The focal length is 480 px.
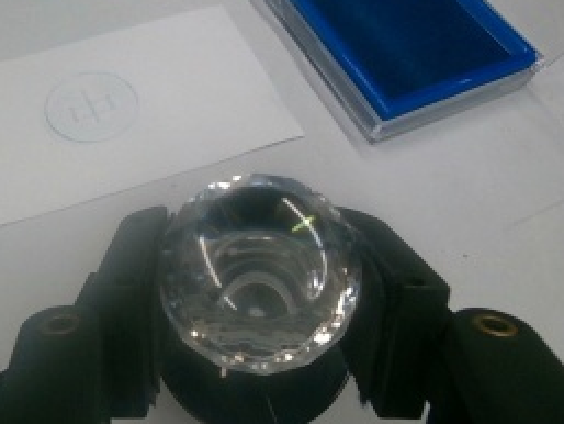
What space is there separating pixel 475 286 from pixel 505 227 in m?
0.03

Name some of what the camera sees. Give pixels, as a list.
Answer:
- round stamp (257, 271)

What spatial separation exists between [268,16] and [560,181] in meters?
0.15

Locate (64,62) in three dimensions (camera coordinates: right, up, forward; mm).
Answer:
(-97, 67, 204)

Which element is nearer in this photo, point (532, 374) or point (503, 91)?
point (532, 374)

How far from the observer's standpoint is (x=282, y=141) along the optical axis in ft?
0.67

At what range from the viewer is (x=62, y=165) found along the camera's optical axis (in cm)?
17.9

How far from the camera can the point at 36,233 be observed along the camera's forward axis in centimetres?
16.4

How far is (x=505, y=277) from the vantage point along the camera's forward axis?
192mm

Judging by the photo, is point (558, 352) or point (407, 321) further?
point (558, 352)

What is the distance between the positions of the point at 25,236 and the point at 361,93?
145mm

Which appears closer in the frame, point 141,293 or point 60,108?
point 141,293

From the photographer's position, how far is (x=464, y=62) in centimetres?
22.4

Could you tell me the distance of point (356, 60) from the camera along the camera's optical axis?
21.4cm

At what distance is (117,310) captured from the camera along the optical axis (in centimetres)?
7.2

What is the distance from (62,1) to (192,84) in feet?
0.27

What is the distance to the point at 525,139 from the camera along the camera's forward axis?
8.98 inches

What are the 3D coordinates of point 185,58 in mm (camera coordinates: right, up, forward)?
(-45, 70, 217)
